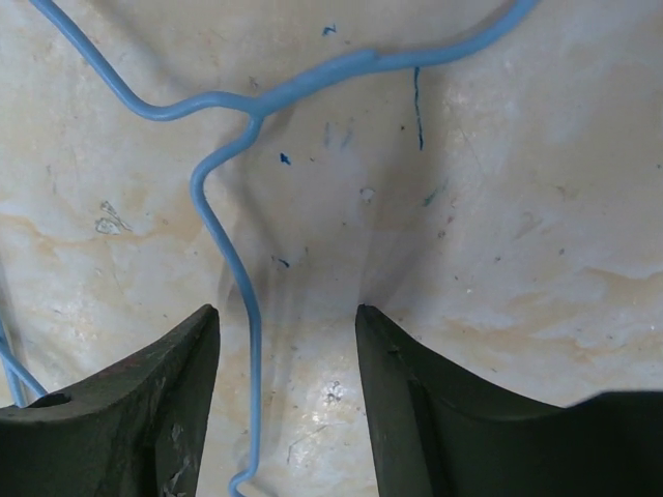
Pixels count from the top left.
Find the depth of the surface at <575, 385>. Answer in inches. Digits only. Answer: 6.4
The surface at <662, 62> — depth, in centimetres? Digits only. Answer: 11.3
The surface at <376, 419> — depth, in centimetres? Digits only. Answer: 11.2
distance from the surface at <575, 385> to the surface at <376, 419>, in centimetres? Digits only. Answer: 9.1
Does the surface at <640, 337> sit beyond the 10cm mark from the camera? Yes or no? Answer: Yes.
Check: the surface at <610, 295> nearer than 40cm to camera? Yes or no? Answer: Yes.
